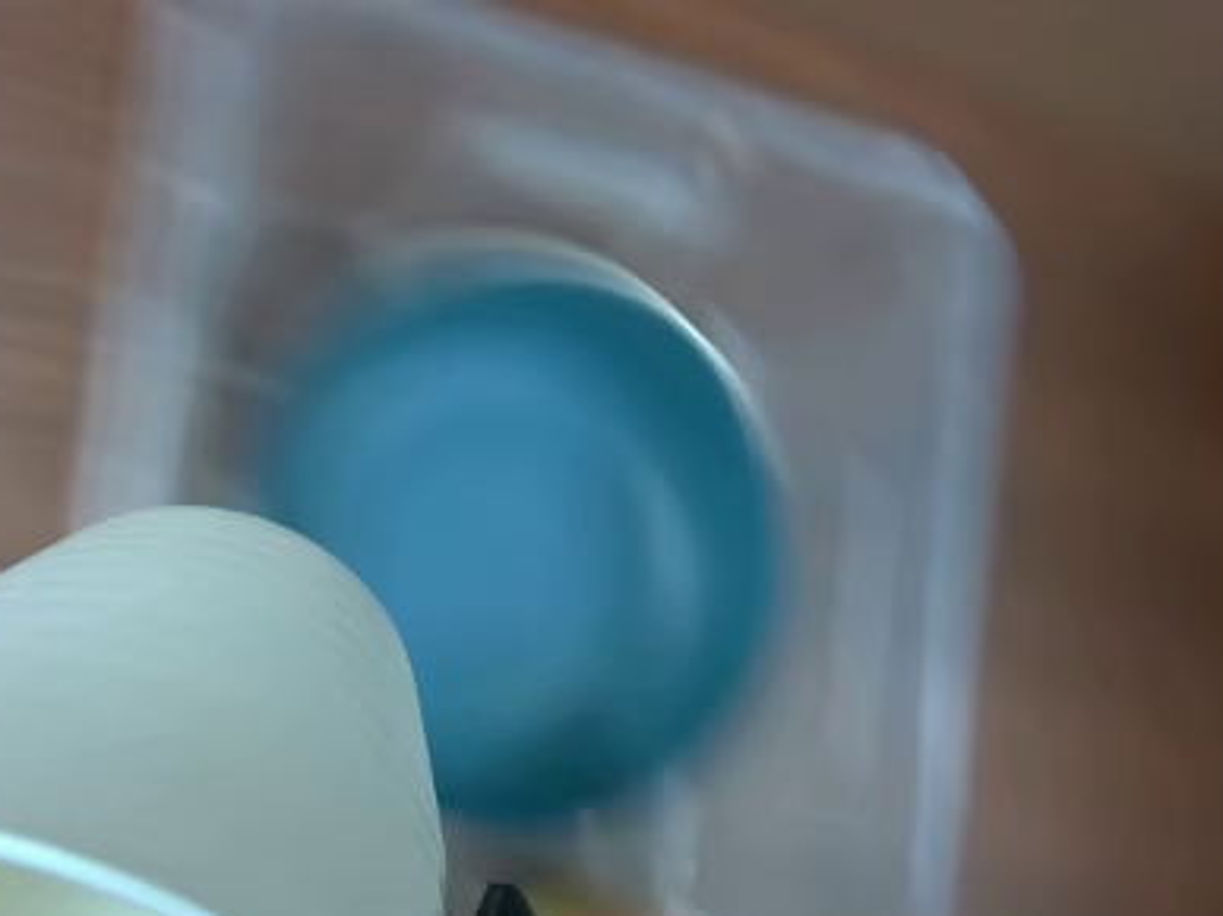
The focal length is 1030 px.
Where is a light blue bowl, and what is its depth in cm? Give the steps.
Location: (513, 456)
Edges: (396, 273), (689, 760)
Size in pixels = √((689 − 396)² + (760 − 273)²) = 568 px
True size ≈ 23.1 cm
Distance from the camera = focal length × true size / size in pixels = 1030 × 23.1 / 568 = 41.9 cm
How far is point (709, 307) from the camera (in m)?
0.474
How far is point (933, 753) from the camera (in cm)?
49.6
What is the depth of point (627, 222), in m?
0.463
